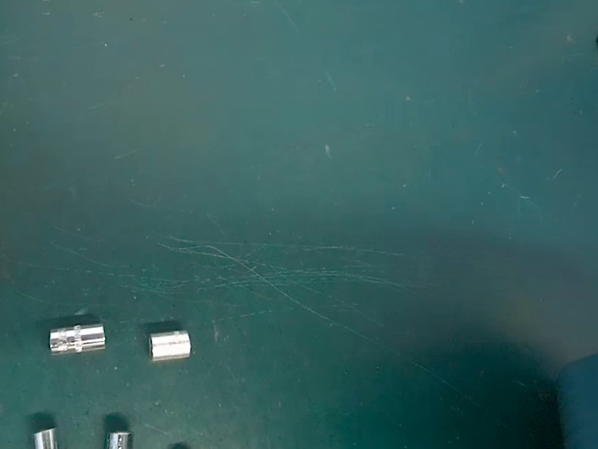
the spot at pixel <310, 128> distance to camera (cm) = 29
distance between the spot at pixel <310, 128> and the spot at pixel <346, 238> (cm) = 7
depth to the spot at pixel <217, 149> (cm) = 26
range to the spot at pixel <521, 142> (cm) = 36
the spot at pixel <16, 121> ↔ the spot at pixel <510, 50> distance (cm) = 34
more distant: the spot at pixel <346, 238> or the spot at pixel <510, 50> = spot at pixel <510, 50>
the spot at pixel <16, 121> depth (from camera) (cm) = 22
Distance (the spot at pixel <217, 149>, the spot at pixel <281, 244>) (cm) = 6
